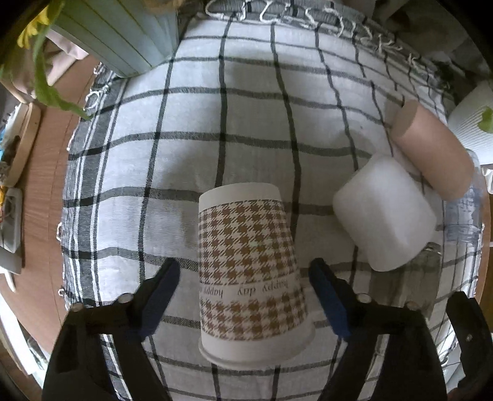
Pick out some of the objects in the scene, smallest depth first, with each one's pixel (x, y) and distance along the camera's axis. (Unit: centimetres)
- brown checkered paper cup: [253, 313]; 7.7 cm
- white cup: [385, 213]; 9.0 cm
- checkered tablecloth: [297, 97]; 15.6 cm

